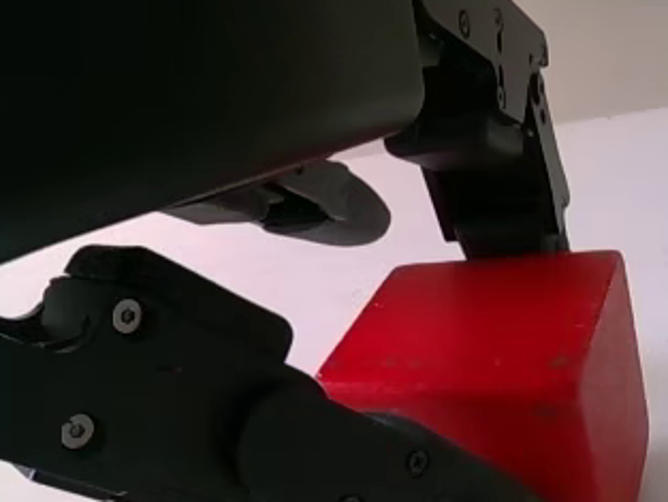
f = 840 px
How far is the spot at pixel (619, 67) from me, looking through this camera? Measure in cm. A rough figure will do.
47cm.
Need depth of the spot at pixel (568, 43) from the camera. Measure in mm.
481mm.
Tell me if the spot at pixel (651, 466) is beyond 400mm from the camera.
No.
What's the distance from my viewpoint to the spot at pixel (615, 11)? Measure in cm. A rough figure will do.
47cm.
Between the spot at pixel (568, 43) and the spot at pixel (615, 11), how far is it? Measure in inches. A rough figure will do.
1in.
